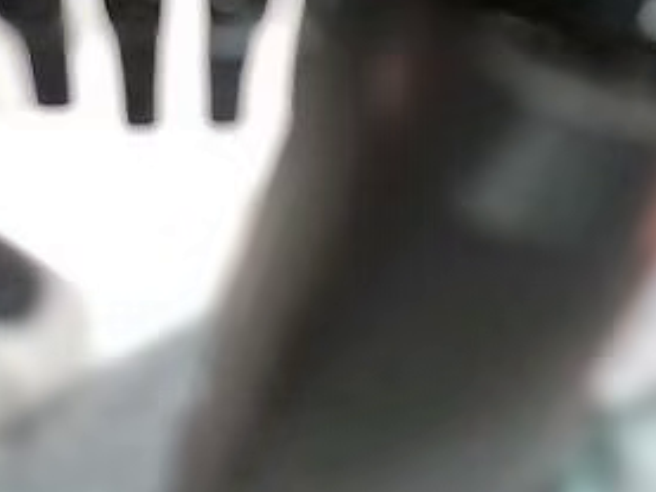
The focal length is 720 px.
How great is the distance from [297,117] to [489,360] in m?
0.026

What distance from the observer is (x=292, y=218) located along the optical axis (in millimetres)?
65

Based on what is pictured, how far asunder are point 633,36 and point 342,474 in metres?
0.050

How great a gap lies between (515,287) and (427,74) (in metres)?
0.017

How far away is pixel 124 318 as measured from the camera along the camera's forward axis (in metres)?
0.511

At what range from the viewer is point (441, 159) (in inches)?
2.07

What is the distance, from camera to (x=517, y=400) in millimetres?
65

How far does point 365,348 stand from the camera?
0.066m

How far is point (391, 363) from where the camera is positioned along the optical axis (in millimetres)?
66

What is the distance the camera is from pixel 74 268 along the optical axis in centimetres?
49.3

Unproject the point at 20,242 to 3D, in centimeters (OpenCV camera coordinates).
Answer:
(-21.4, -0.2, 47.7)

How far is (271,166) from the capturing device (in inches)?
2.81

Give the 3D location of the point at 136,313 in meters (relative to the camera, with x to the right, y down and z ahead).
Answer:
(-0.139, 0.050, 0.514)

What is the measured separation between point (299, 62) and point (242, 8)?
8.6 centimetres

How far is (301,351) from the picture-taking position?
0.229 ft

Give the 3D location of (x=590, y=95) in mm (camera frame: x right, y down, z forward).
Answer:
(17, -10, 50)

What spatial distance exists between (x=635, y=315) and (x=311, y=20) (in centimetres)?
3.6
